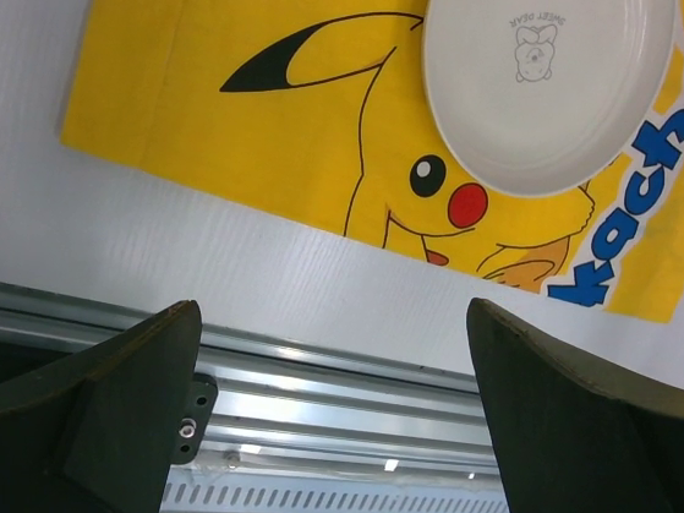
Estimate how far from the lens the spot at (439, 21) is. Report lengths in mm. 293
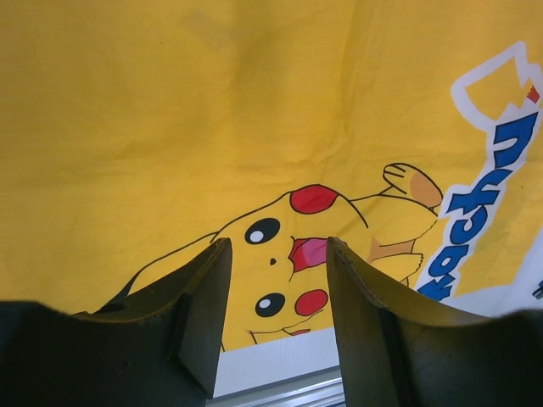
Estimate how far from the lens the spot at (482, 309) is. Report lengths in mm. 449
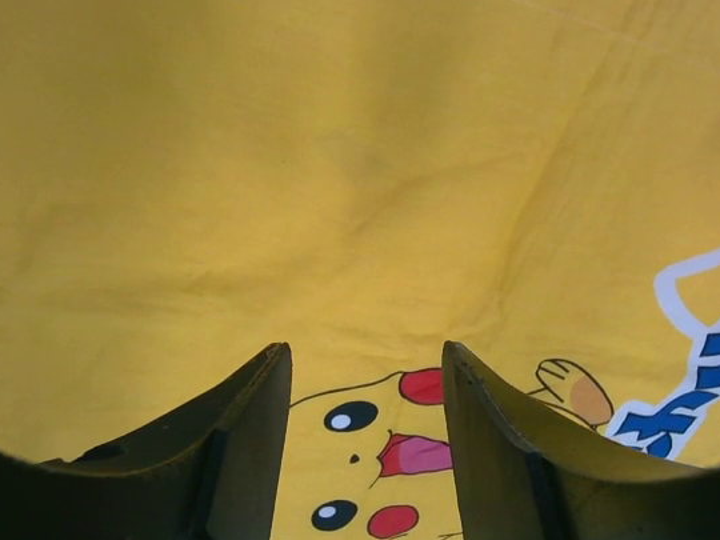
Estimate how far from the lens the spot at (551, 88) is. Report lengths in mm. 203
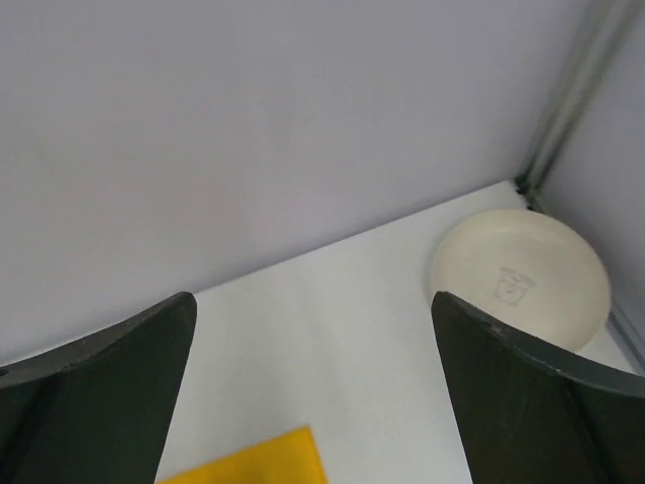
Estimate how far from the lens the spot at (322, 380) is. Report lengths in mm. 487
